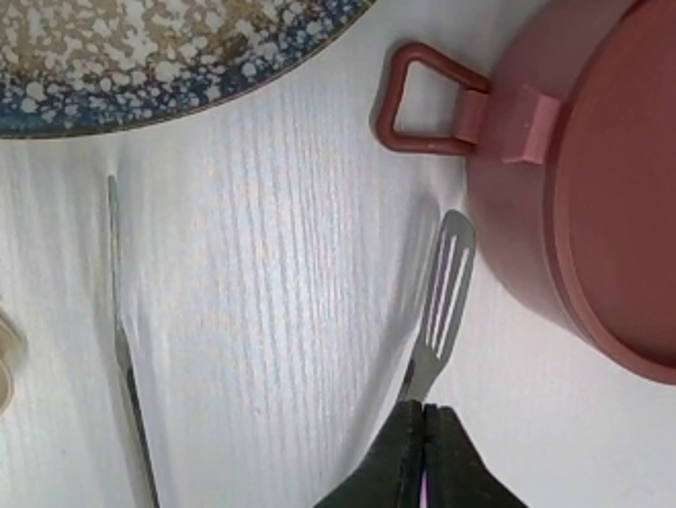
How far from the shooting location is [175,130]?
10.95 inches

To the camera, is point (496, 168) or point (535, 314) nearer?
point (496, 168)

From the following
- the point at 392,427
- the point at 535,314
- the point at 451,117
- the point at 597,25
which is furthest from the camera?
the point at 535,314

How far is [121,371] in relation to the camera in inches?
11.49

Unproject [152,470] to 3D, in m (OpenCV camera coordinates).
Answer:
(-0.069, 0.081, 0.303)

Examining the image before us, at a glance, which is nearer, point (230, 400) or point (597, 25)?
point (597, 25)

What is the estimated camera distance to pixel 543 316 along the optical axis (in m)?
0.33

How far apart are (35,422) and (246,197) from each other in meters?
0.11

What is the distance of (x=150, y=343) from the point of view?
293mm

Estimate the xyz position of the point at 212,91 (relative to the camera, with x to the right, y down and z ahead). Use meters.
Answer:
(-0.038, -0.050, 0.259)

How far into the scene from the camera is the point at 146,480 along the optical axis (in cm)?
30.3

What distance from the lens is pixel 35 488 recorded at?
293 mm

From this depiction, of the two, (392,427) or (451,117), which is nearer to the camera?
(392,427)

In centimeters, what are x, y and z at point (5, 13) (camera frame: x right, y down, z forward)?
(-9.6, -6.9, 25.1)

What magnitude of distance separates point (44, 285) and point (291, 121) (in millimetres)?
100

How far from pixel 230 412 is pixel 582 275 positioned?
0.14 m

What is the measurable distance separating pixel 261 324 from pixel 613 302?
0.420 feet

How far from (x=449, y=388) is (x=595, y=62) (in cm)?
14.8

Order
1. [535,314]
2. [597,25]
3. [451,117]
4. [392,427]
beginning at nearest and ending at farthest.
[392,427]
[597,25]
[451,117]
[535,314]

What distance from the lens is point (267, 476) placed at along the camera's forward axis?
1.036 ft

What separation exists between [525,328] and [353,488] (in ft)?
0.80

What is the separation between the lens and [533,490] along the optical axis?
1.152 ft

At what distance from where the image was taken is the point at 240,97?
0.28 metres
